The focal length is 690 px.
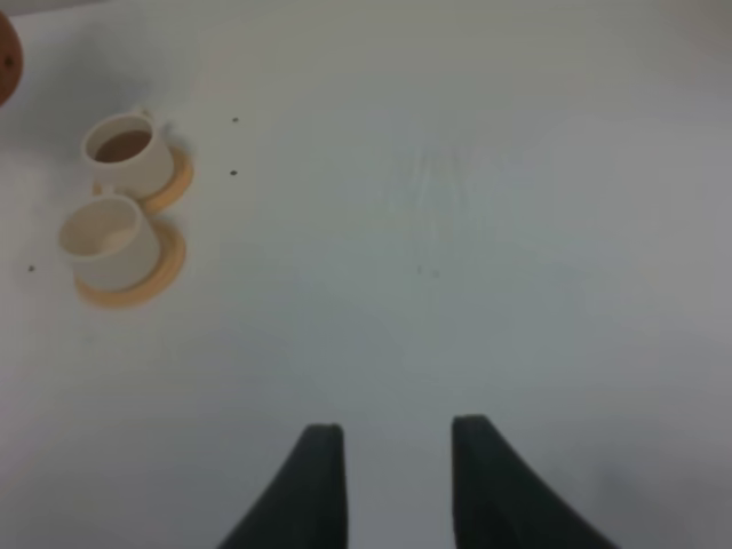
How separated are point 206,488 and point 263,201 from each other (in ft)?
0.738

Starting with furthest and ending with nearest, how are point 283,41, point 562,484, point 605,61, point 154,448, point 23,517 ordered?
point 283,41, point 605,61, point 154,448, point 562,484, point 23,517

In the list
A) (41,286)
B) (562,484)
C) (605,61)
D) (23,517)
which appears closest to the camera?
(23,517)

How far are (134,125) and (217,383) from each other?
8.80 inches

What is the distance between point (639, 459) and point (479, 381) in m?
0.095

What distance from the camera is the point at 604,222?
0.476 meters

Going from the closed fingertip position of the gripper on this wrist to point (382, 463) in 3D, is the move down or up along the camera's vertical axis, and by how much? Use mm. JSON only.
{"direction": "down", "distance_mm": 73}

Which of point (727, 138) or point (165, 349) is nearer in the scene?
point (165, 349)

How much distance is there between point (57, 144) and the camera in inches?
23.77

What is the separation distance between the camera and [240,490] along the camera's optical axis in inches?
15.33

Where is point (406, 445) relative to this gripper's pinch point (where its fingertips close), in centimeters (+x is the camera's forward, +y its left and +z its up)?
(27.4, -2.0, -6.4)

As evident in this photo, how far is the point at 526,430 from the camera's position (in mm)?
390

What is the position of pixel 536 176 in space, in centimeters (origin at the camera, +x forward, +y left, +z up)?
(51.0, -12.8, 7.5)

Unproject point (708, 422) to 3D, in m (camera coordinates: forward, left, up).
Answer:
(0.380, -0.189, -0.078)

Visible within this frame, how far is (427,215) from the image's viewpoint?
19.66 inches

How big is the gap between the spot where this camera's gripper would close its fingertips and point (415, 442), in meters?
0.282

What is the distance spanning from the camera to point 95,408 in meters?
0.434

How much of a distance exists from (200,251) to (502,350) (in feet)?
0.754

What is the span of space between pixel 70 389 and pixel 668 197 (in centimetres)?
42.1

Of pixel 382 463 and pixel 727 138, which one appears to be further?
pixel 727 138

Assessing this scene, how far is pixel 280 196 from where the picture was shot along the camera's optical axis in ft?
1.740

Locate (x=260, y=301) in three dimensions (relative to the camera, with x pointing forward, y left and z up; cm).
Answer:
(47.0, 7.1, -1.5)

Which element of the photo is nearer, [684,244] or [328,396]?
[328,396]

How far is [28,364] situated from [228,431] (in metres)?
0.155

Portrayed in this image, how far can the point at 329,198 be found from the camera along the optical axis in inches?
20.59

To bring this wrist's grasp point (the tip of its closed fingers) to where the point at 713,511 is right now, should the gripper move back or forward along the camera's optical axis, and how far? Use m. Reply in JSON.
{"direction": "back", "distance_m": 0.023}

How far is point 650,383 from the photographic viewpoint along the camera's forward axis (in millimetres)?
399
